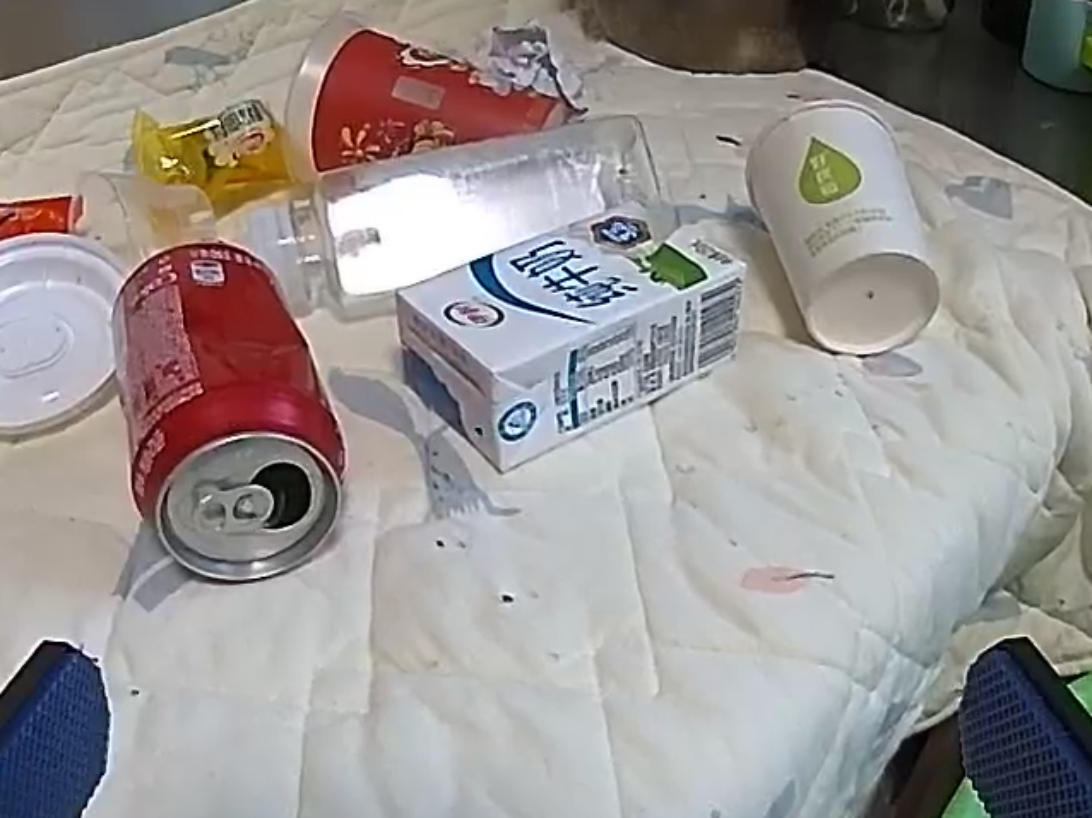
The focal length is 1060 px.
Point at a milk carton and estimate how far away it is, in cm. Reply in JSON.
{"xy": [550, 337], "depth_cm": 33.3}
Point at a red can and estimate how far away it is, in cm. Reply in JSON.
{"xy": [237, 454], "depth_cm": 28.2}
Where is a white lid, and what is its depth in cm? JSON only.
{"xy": [17, 329], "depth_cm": 39.5}
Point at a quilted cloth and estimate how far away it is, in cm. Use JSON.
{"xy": [456, 817], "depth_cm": 24.1}
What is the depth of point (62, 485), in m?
0.347
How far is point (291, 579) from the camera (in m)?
0.310
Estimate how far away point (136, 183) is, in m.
0.545
